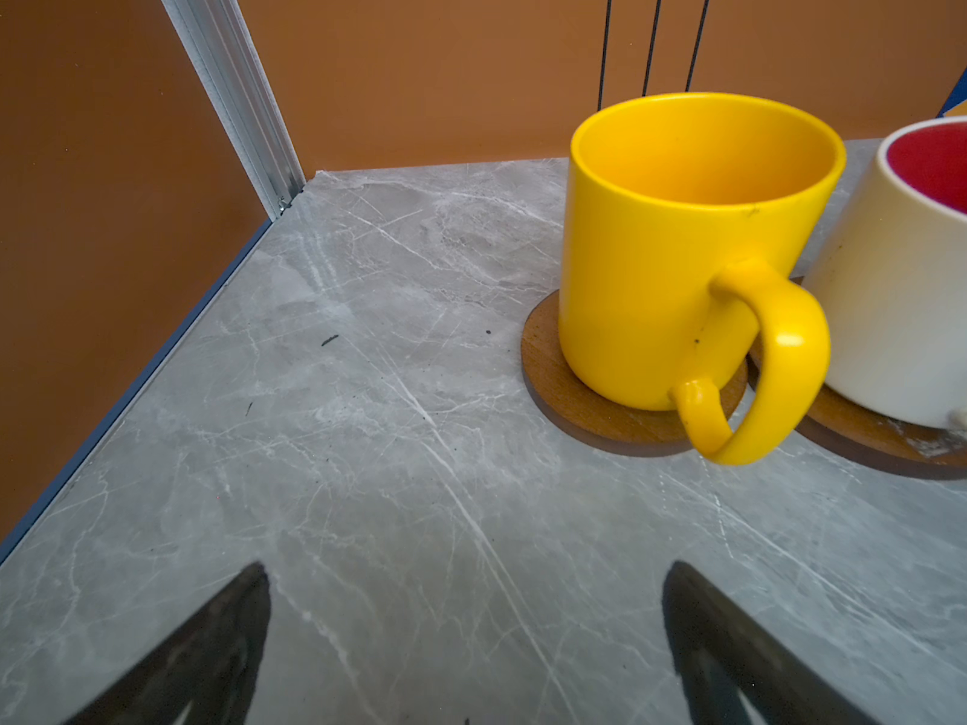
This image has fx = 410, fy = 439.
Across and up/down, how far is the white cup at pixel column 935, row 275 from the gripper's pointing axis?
15.2 centimetres to the right / 5.0 centimetres up.

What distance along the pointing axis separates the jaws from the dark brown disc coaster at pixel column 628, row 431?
8.5 centimetres.

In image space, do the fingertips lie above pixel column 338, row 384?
No.

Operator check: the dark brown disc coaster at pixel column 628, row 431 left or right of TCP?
Right.

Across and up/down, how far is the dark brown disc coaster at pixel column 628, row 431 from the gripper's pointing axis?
7.4 centimetres to the right / 2.2 centimetres down.

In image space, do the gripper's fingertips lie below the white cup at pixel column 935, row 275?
Yes.

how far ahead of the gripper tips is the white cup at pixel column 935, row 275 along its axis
6.5 centimetres.

